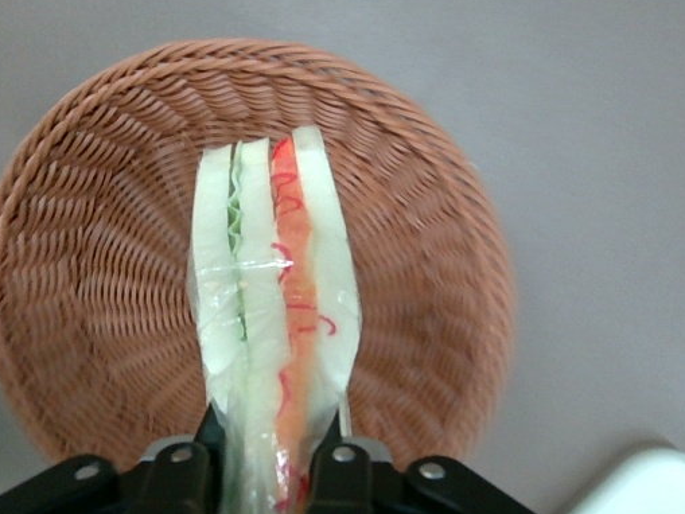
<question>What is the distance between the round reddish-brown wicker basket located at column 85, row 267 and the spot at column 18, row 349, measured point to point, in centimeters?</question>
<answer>Estimated: 6.0 centimeters.</answer>
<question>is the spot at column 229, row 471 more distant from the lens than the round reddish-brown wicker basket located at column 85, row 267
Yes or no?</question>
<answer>no</answer>
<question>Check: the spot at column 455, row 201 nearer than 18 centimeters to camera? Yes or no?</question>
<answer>no</answer>
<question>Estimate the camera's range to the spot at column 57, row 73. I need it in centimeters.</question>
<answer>Roughly 30.3 centimeters.</answer>
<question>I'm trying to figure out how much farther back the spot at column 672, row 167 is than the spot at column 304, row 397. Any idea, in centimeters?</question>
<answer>Just about 18.6 centimeters.</answer>
